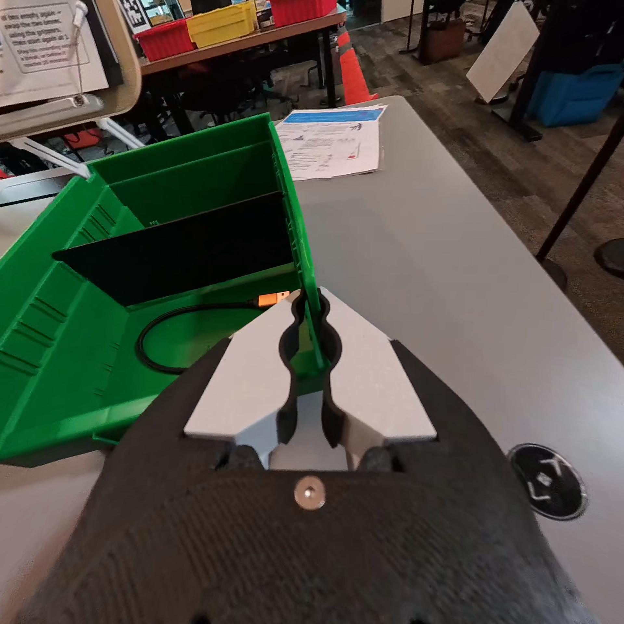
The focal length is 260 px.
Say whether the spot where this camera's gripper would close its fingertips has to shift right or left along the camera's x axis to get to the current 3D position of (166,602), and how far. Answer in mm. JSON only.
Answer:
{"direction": "left", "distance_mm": 21}

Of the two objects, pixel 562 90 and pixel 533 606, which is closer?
pixel 533 606

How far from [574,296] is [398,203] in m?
1.12

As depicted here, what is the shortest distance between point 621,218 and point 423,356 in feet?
5.59

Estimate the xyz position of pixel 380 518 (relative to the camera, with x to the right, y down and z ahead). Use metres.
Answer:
(0.012, 0.037, 0.047)

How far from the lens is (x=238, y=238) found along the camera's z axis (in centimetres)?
23.6

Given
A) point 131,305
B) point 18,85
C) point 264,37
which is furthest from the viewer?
point 264,37

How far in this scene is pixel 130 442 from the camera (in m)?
0.06

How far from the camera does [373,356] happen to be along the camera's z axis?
8.7 centimetres

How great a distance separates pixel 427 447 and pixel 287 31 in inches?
68.94

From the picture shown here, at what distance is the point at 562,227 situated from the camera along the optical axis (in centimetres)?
87.6

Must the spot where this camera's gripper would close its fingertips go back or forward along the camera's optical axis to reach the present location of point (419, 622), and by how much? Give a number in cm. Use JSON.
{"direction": "back", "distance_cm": 11.6}

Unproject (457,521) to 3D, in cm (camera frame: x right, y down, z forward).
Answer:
(2.6, 3.7, 4.6)

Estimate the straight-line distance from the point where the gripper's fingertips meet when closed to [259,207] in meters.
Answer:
0.11

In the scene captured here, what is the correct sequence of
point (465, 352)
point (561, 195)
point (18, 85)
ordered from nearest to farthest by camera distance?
point (465, 352)
point (18, 85)
point (561, 195)

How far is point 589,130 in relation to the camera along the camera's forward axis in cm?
166.2

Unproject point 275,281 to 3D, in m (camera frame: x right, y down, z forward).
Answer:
(-0.037, -0.031, 0.265)

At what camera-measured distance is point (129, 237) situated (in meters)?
0.21

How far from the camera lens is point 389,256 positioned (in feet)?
0.87

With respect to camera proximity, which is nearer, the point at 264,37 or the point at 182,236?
the point at 182,236

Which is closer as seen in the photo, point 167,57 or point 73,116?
point 73,116

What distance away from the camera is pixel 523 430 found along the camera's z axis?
0.510ft

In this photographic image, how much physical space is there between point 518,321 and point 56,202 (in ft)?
1.32

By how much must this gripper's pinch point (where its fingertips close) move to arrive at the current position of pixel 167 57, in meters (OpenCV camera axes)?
(-0.742, -1.290, 1.189)

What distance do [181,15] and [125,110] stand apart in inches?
132.15

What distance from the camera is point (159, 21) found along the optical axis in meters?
2.61

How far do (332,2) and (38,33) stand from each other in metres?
1.62
